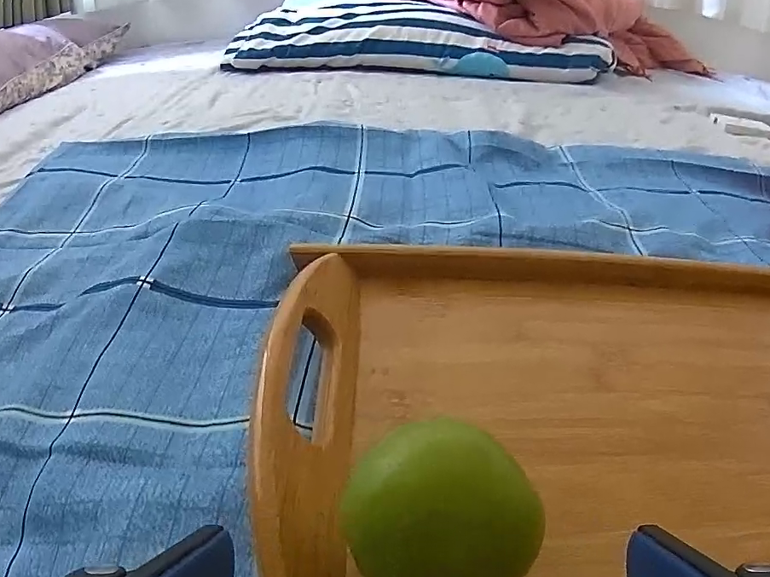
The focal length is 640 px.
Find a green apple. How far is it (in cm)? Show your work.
Position in the image: (444, 522)
Endpoints: (362, 573), (517, 463)
Size in the image = √((517 − 362)² + (573 − 463)²) = 190 px
Actual size ≈ 5.4 cm
Distance = focal length × actual size ÷ size in the image = 640 × 5.4 ÷ 190 = 18.2 cm
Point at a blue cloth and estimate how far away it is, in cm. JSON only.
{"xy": [46, 413], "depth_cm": 26.2}
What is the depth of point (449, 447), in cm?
17.7
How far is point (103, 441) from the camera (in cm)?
25.1
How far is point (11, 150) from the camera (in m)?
0.65
